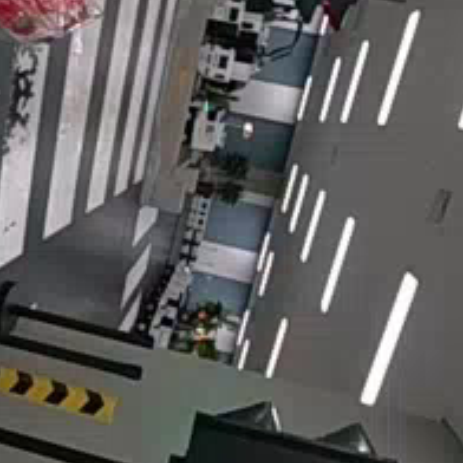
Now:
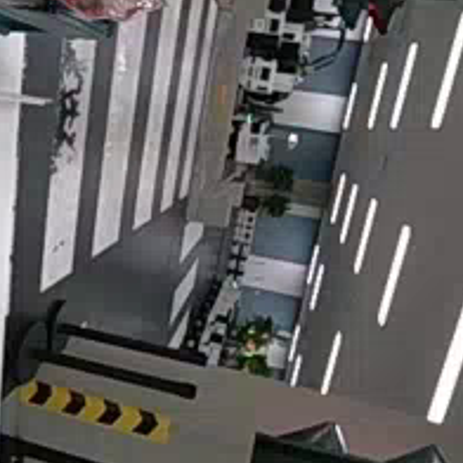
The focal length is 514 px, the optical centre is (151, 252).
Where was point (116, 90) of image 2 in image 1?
[72, 72]
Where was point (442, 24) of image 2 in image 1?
[392, 25]
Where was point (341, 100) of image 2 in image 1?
[296, 92]
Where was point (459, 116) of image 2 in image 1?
[402, 115]
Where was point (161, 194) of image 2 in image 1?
[116, 178]
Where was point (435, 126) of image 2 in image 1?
[381, 123]
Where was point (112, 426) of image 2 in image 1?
[58, 406]
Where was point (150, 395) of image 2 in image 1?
[96, 376]
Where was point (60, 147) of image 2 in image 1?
[12, 128]
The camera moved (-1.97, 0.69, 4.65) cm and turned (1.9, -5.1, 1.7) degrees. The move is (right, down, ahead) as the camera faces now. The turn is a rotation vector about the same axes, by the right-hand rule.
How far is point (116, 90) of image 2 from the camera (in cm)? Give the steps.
In image 1: (72, 72)
Lens distortion: small
Without the rotation = (72, 72) rotated by (-1.9, 5.1, -1.7) degrees = (114, 94)
Disparity in y = 94 - 90 = 4 px, too small to triangulate
Depth ≈ 316.8 cm
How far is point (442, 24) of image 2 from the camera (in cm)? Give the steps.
In image 1: (392, 25)
Lens distortion: small
Without the rotation = (392, 25) rotated by (-1.9, 5.1, -1.7) degrees = (439, 27)
Disparity in x = 439 - 442 = -3 px, too small to triangulate
Depth ≈ 633.9 cm
